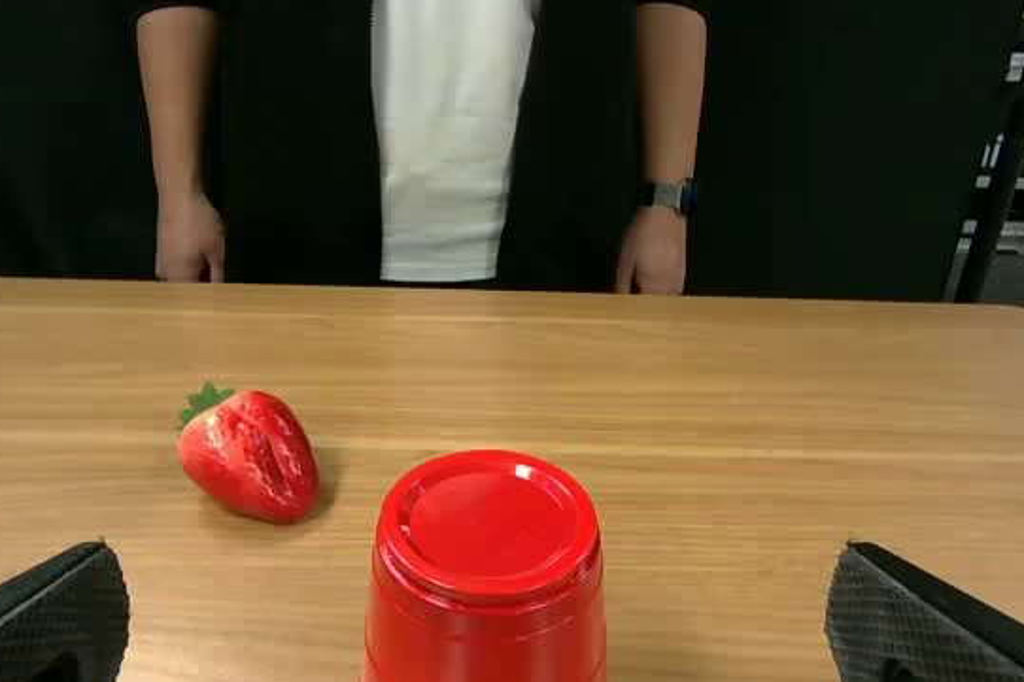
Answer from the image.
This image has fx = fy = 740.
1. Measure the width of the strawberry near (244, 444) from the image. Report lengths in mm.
The strawberry near (244, 444): about 69 mm.
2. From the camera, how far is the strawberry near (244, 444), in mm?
362 mm.
